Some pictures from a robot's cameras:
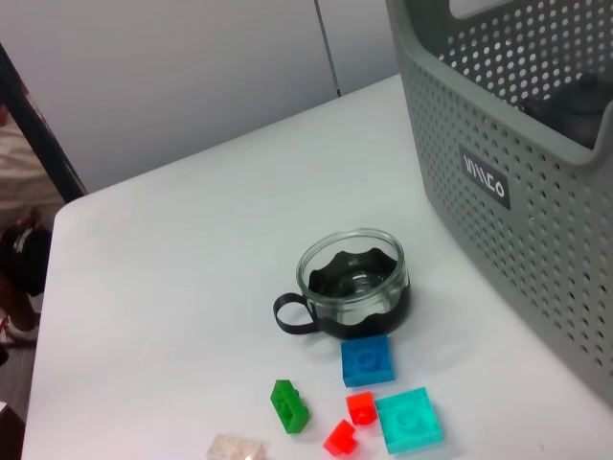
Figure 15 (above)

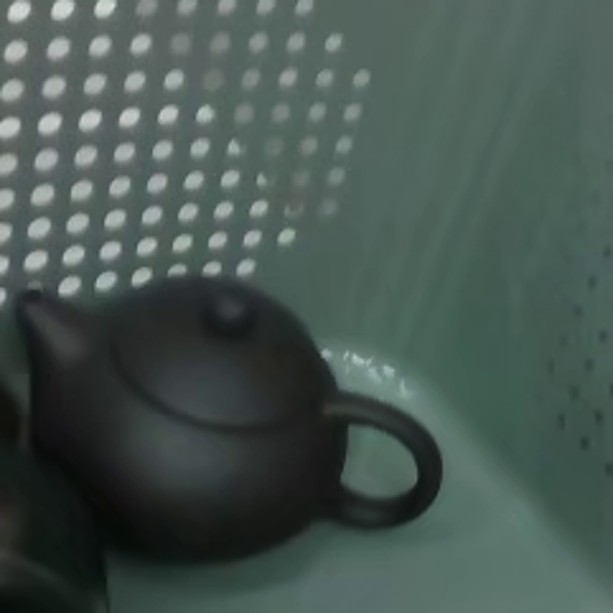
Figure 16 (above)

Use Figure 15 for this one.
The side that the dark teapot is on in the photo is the right.
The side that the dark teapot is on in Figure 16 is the left.
